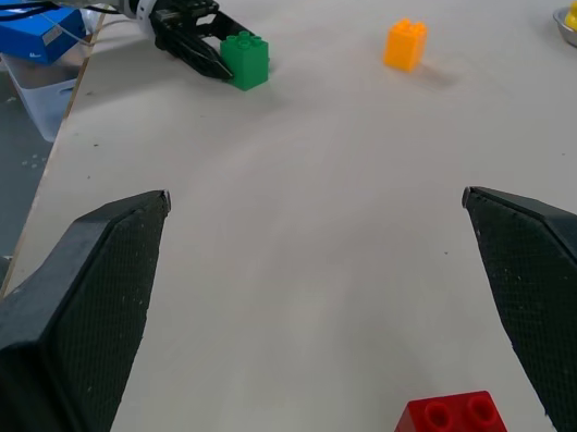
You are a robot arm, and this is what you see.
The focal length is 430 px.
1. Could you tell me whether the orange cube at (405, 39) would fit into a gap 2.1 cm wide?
no
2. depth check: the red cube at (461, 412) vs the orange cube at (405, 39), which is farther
the orange cube
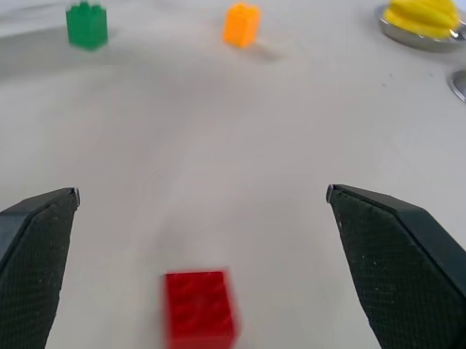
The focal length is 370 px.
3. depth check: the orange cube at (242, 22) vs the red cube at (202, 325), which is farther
the orange cube
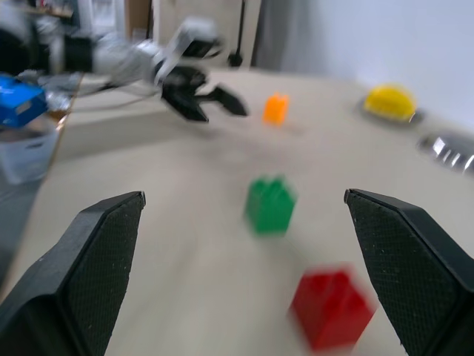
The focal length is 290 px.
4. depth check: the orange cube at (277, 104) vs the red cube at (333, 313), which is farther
the orange cube
